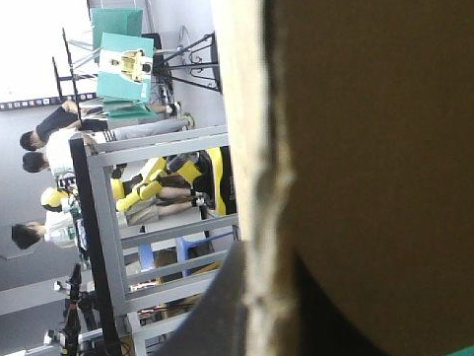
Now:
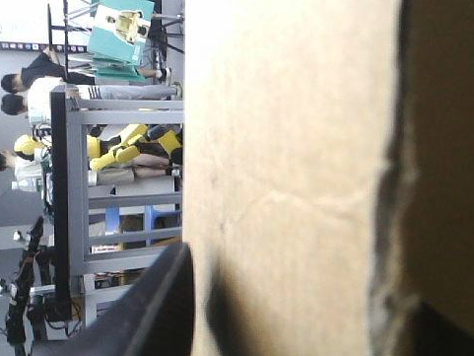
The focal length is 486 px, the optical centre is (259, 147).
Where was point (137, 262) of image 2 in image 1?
[177, 293]
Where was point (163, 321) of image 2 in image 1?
on the gripper
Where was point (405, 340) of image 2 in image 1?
on the gripper
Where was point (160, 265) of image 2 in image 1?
on the gripper
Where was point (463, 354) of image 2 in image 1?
on the gripper
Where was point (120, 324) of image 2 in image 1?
on the gripper
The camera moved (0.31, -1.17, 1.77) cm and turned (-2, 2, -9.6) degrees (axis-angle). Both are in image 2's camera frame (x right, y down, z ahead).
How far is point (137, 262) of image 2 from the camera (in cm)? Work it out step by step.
In image 1: (177, 293)
Lens distortion: small
Corrected for the turn = (177, 293) rotated by (2, -2, 9.6) degrees = (139, 259)
Disparity in y = 259 - 262 = -3 px, too small to triangulate
Estimated depth ≈ 246.9 cm
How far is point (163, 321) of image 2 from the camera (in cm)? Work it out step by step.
In image 1: it moves with the camera, so can't triangulate
Estimated depth ≈ 8.8 cm
